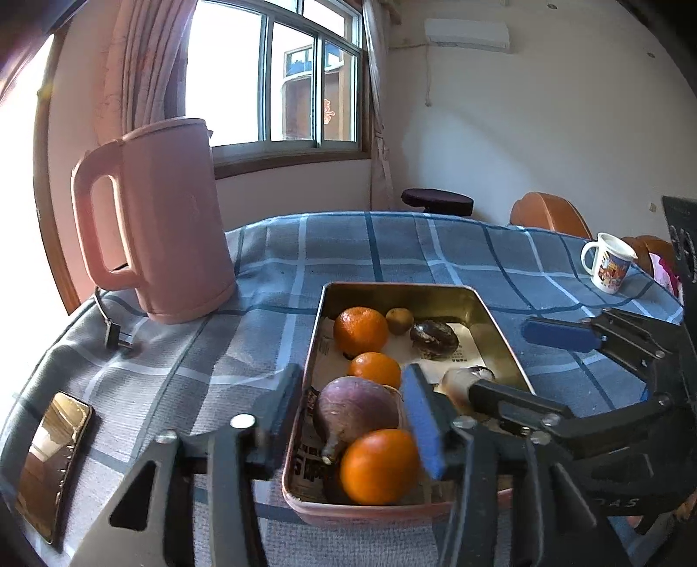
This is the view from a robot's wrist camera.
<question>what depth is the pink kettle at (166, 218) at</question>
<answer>About 22.5cm</answer>
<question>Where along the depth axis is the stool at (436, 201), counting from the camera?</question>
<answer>About 195.4cm</answer>
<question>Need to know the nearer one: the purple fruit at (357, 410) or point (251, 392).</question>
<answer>The purple fruit at (357, 410)</answer>
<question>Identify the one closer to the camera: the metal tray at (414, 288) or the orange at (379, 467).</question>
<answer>The orange</answer>
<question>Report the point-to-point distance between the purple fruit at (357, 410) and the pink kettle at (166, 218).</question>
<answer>About 26.2cm</answer>
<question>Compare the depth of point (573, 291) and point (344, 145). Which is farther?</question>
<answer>Point (344, 145)</answer>
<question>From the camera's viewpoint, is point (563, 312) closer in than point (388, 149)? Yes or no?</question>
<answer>Yes</answer>
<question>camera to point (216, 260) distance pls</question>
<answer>About 29.4cm</answer>
